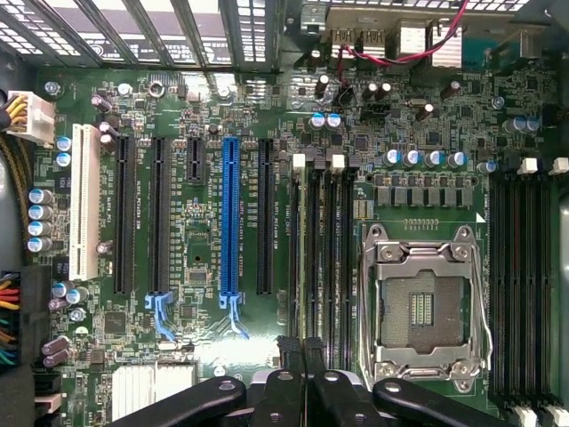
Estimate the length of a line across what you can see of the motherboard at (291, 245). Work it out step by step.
Actual span ≈ 31.4 cm
Opposite edges: (32, 248), (554, 243)
Span in pixels = √((554 − 32)² + (248 − 243)²) = 522 px
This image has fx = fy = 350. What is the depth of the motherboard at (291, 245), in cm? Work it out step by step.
Distance = focal length × actual span / span in pixels = 350 × 31.4 / 522 = 21.1 cm
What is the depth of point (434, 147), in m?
0.218
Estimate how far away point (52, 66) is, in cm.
20.6
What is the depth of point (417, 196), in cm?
21.3
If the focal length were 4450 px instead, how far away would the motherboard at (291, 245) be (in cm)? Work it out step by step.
Distance = focal length × actual span / span in pixels = 4450 × 31.4 / 522 = 267.7 cm
